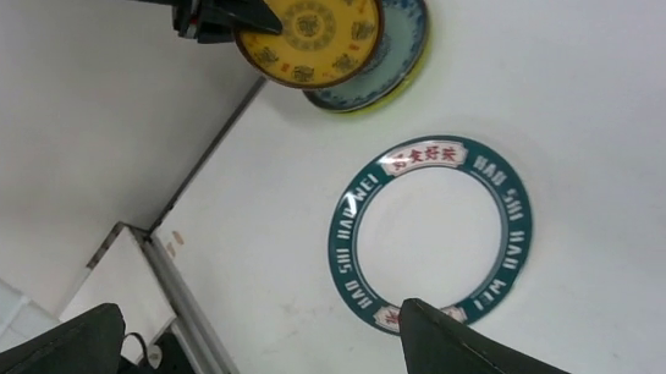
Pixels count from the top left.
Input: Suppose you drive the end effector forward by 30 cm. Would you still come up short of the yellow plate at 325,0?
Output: Yes.
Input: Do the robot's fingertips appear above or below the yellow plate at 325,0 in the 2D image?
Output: In the 2D image, the robot's fingertips are below the yellow plate at 325,0.
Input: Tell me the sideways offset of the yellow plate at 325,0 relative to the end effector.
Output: 2.2 in right, more or less.
